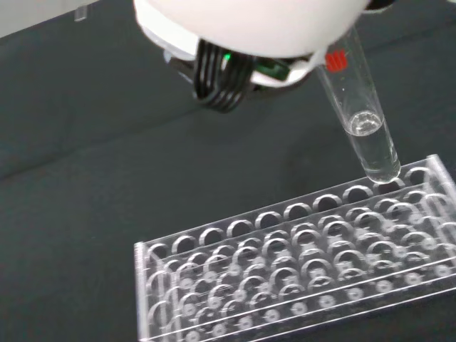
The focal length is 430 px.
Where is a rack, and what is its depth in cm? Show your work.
Position in the image: (299, 274)
Endpoints: (280, 203), (315, 326)
Size in the image = √((315 − 280)² + (326 − 203)²) = 128 px
True size ≈ 10.9 cm
Depth = focal length × true size ÷ size in the image = 430 × 10.9 ÷ 128 = 36.6 cm
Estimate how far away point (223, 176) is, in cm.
46.7
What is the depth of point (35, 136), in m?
0.591
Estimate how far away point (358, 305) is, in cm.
35.6
